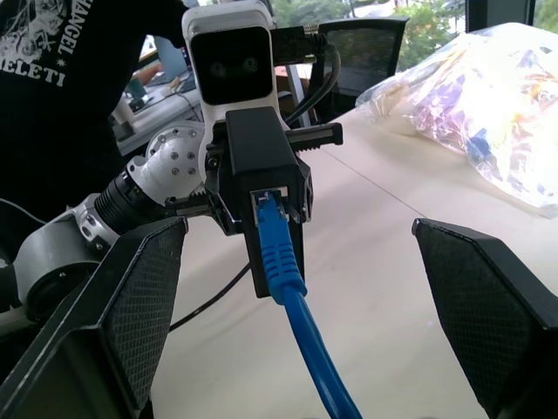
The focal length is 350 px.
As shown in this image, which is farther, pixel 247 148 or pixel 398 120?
pixel 398 120

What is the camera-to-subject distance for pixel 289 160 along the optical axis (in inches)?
5.01

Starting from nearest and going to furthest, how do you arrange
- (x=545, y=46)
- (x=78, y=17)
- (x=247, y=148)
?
(x=247, y=148) → (x=545, y=46) → (x=78, y=17)

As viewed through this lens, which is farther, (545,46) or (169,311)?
(545,46)

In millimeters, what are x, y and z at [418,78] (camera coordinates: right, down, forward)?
(227, -203, 534)

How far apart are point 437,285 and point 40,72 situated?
843mm

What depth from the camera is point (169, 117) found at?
3.818 ft

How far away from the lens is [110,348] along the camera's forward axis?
0.194 ft

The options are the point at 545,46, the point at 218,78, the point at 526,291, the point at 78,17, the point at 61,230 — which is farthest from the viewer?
the point at 78,17

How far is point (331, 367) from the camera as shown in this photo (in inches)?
2.99

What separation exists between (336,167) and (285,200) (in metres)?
0.459

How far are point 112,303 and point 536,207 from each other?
16.90 inches

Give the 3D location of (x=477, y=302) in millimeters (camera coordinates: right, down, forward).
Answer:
(43, 20, 72)

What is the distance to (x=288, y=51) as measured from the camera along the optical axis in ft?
0.634

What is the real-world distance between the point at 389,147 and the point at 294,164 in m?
0.465

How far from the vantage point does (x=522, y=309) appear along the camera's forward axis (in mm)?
60

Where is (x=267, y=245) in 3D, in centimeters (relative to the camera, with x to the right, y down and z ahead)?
(-0.2, 1.1, 10.8)

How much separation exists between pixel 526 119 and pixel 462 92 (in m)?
0.095

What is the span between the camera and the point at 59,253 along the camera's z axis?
10.07 inches

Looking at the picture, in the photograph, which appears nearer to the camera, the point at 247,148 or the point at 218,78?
the point at 247,148

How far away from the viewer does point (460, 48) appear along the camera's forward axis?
52.4cm

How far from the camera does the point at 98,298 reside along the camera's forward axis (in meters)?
0.062

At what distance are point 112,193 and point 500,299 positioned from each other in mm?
263
